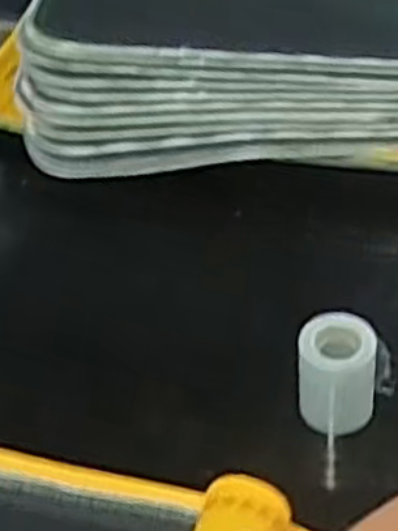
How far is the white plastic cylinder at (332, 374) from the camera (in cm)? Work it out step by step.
Opposite edges: (336, 311), (336, 437)
True size ≈ 8.7 cm
Size in pixels = 437 - 311 = 126 px
Focal length ≈ 920 px
Depth = focal length * true size / size in pixels = 920 * 8.7 / 126 = 63.5 cm
